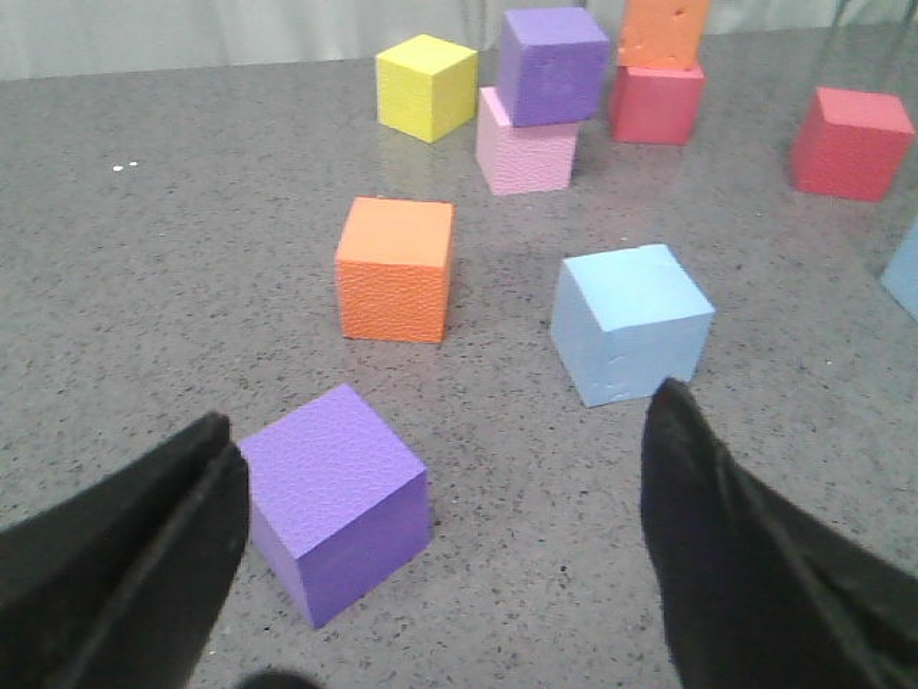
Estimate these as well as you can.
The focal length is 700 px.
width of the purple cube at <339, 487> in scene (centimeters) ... 7.7
